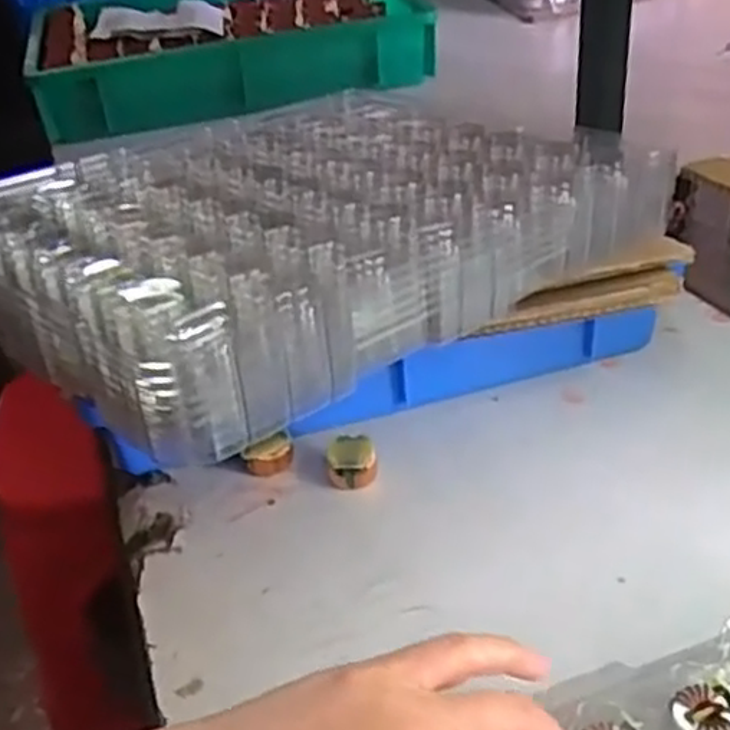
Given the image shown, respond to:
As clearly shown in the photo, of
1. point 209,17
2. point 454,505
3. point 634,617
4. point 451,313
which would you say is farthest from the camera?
point 209,17

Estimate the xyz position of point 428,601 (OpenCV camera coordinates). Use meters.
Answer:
(0.032, 0.118, 0.459)

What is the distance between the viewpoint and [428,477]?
529 mm

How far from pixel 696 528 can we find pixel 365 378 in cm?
20.2

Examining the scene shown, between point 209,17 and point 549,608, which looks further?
point 209,17

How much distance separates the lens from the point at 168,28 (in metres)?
1.134

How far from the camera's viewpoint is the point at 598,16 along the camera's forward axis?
63.2 cm

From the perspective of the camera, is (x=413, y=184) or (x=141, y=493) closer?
(x=413, y=184)

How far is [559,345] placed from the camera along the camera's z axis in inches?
23.09

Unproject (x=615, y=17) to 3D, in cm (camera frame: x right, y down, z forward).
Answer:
(16.6, -22.9, 63.8)

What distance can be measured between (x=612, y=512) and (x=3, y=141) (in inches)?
54.31

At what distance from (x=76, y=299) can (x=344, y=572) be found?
0.194 meters

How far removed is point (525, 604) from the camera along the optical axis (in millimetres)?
452

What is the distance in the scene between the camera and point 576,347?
589mm

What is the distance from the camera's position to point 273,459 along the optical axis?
1.759 ft

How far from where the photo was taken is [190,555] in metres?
0.497

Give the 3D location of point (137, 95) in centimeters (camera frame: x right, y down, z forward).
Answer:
(-23.8, -28.0, 100.7)

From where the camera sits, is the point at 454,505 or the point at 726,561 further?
the point at 454,505

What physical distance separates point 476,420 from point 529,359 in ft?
0.178

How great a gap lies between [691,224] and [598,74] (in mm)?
122

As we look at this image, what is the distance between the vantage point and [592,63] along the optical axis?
653mm

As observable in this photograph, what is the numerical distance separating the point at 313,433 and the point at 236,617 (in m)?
0.128

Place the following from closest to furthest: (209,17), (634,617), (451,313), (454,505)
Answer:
(451,313)
(634,617)
(454,505)
(209,17)
